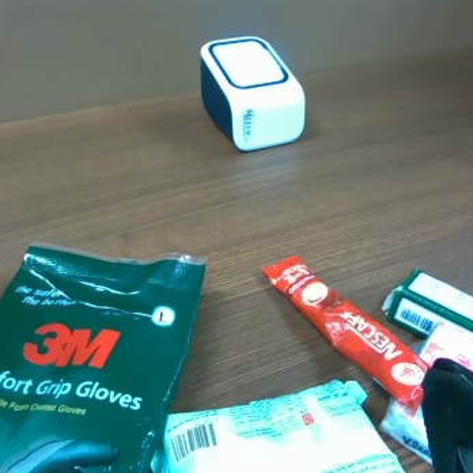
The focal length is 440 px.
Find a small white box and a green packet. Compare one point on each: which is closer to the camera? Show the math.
Small white box: at (253, 94), depth ≈ 46.1 cm
Green packet: at (71, 363), depth ≈ 25.3 cm
Depths: 25.3 < 46.1
Closer: green packet
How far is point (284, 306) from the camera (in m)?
0.312
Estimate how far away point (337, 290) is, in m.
0.323
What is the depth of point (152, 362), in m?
0.250
